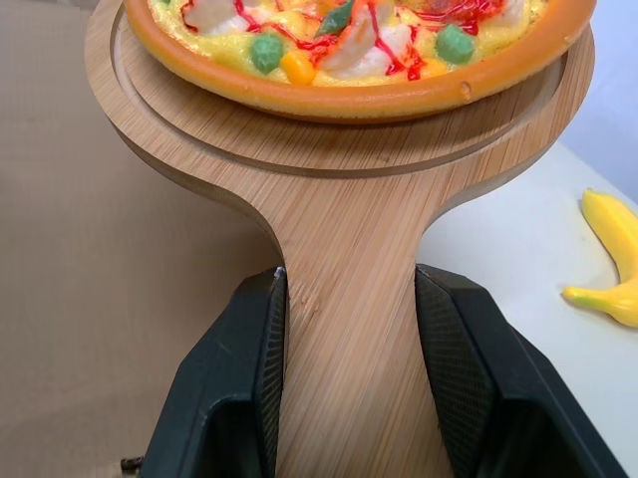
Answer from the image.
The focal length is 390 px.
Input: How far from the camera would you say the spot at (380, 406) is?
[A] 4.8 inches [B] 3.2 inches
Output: B
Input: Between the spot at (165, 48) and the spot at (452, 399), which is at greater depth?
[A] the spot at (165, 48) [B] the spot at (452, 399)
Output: A
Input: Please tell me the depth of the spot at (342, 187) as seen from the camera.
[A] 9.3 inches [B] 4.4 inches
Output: B
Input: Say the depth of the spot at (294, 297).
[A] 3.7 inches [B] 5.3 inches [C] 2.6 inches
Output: A
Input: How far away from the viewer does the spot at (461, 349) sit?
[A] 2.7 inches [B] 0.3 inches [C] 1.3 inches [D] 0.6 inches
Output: A
